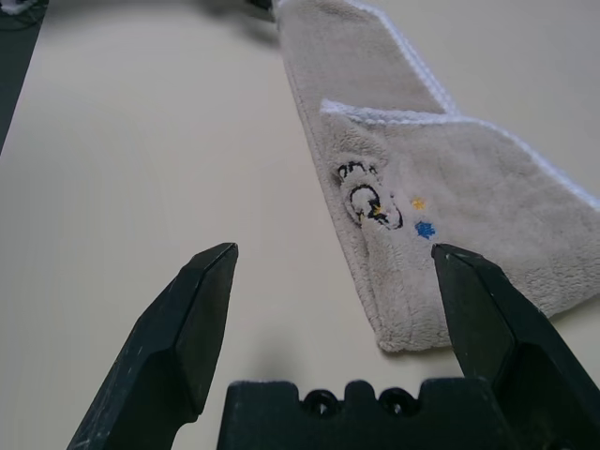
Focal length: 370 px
Find which of the spot at (116, 20) and the spot at (371, 135) lies farther from the camera. the spot at (116, 20)
Estimate how far from the lens the spot at (419, 62) is. 33.4 centimetres
Compute the depth of the spot at (96, 51) in camera coordinates. 29.2 centimetres
depth of the spot at (278, 146) 24.4 centimetres
The spot at (458, 337): less than 4.2 centimetres from camera? no
Tell me how far into the scene the spot at (253, 231) sits, measured from the camera. 20.0 centimetres
Distance, the spot at (371, 135) to the spot at (419, 62)? 13.9 centimetres
Please estimate how far the spot at (253, 231) lies from the spot at (458, 337). 12.2 centimetres
